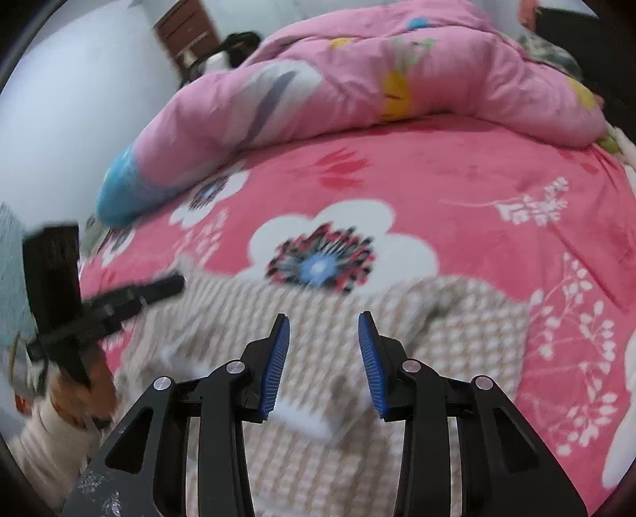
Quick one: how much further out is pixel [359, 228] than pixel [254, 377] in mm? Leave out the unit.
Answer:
225
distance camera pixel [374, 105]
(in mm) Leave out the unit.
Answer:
405
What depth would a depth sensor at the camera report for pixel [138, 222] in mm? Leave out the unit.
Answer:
648
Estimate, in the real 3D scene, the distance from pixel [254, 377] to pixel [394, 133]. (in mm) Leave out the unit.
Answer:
483
